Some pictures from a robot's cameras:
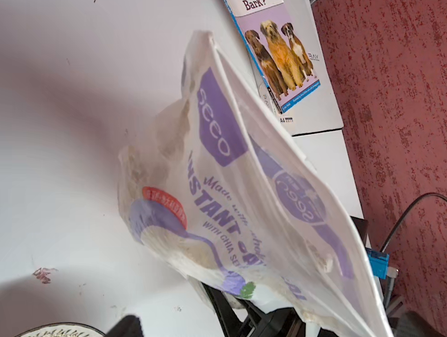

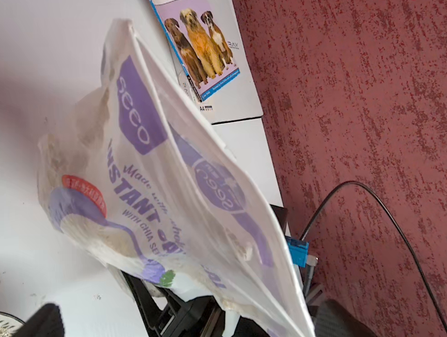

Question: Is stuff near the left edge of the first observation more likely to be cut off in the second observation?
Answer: Yes.

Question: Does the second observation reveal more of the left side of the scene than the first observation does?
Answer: No.

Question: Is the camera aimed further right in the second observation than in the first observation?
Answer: Yes.

